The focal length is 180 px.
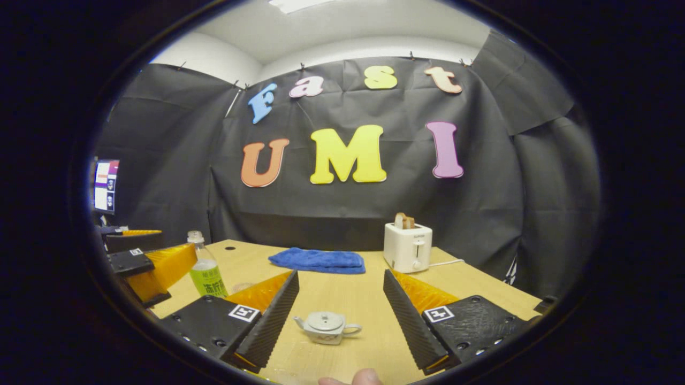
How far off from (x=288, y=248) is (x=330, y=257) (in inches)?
11.74

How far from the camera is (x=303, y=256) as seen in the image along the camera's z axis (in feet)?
2.056

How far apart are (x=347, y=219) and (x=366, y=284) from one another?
0.366m

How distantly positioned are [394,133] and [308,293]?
0.801 metres

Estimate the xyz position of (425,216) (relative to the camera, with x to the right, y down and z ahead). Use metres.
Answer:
(0.368, 0.100, 0.704)

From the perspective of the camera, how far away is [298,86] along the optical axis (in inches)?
34.77

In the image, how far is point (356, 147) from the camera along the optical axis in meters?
0.774

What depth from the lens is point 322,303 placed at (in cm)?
33.1

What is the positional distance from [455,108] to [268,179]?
1.085 meters

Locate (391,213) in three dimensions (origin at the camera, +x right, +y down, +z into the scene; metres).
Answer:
(0.206, 0.081, 0.722)

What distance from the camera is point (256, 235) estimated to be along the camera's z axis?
2.718 ft

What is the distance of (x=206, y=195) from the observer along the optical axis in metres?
0.827

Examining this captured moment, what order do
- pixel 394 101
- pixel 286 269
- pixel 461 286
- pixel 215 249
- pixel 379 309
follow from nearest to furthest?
pixel 379 309, pixel 461 286, pixel 286 269, pixel 215 249, pixel 394 101

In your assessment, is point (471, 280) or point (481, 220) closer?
point (471, 280)

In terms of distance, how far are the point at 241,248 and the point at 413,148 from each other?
0.984 m

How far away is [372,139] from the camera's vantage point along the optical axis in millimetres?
758

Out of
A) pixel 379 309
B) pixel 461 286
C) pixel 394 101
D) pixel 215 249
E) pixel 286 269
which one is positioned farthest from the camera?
pixel 394 101

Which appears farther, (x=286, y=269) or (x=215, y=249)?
(x=215, y=249)

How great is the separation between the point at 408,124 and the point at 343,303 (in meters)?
0.852

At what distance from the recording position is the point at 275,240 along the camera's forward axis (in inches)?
31.76

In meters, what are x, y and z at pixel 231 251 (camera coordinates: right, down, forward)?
(-0.521, 0.284, 0.623)

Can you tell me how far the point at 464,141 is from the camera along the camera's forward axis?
623 millimetres

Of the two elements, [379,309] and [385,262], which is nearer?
[379,309]
